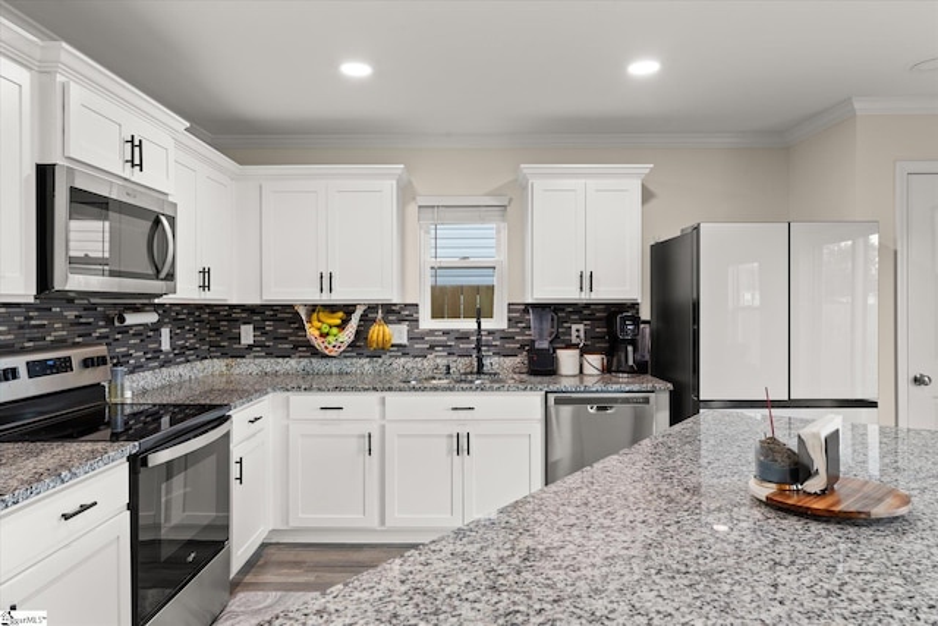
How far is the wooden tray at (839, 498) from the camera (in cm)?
121.3
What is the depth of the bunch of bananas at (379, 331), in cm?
388.5
